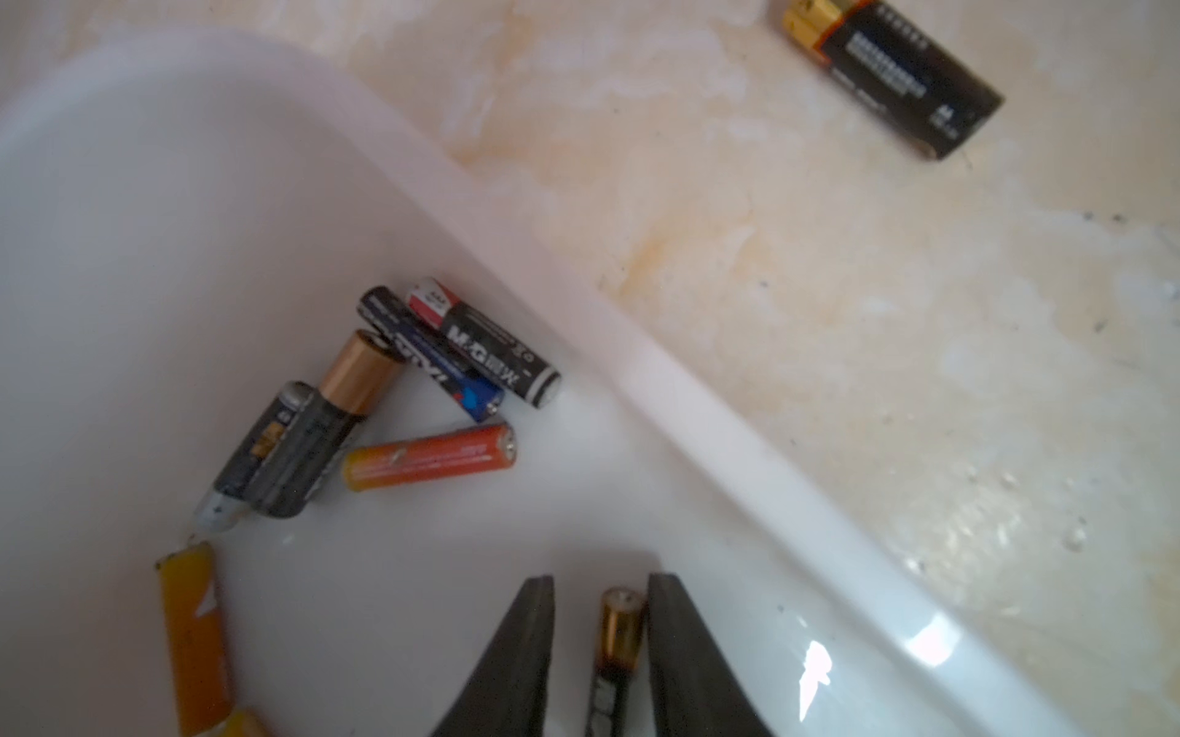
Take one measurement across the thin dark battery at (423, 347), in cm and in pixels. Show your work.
True size ≈ 4.2 cm
Edges: (364, 295), (496, 412)
Apparent size = sqrt((496 - 364)^2 + (412 - 295)^2) = 176 px
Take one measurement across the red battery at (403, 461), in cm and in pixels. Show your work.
True size ≈ 4.2 cm
Edges: (343, 471), (515, 444)
Apparent size = sqrt((515 - 343)^2 + (471 - 444)^2) = 174 px
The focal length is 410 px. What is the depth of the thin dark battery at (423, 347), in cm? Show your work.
Depth = focal length * true size / apparent size = 410 * 4.2 / 176 = 9.8 cm
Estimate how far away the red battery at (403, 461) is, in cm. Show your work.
Depth = focal length * true size / apparent size = 410 * 4.2 / 174 = 9.9 cm
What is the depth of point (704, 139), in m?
0.103
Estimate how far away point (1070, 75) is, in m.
0.091
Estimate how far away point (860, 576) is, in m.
0.090
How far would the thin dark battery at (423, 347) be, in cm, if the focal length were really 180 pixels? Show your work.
Depth = focal length * true size / apparent size = 180 * 4.2 / 176 = 4.3 cm
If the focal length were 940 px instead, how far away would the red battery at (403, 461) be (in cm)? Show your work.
Depth = focal length * true size / apparent size = 940 * 4.2 / 174 = 22.7 cm
